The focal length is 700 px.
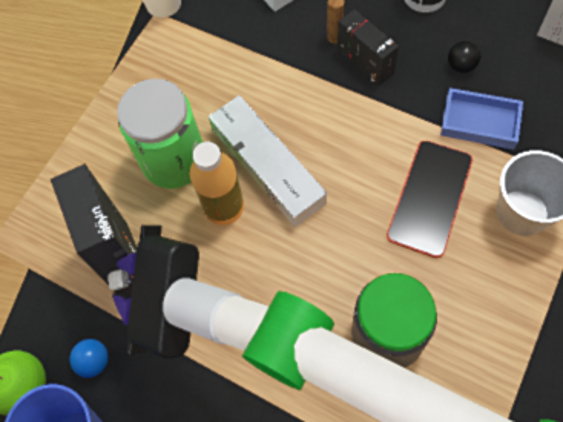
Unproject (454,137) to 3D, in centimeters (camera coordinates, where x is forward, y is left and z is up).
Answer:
(92.0, -22.8, 9.7)

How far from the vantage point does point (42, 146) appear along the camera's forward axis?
1.73 metres

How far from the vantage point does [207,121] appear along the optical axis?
952 millimetres

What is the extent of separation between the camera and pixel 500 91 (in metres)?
0.95

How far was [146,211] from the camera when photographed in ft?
2.98

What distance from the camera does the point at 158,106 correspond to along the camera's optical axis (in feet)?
2.63

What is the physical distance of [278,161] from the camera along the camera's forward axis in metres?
0.88

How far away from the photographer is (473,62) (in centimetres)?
92.8

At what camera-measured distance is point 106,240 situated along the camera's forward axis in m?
0.70

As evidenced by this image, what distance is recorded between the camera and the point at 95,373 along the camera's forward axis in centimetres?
80.9
